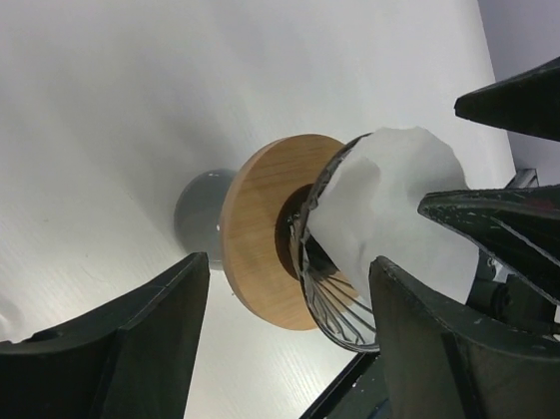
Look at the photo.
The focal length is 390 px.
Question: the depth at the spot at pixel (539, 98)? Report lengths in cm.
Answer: Roughly 19.6 centimeters.

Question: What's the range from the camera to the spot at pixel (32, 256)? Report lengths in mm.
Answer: About 273 millimeters from the camera.

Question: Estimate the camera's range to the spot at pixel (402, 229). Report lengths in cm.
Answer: Looks like 18.5 centimeters.

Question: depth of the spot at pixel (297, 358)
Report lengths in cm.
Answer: Depth: 41.7 centimeters.

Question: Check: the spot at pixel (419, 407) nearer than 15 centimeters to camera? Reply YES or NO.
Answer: YES

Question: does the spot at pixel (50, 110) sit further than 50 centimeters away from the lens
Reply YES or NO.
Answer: NO

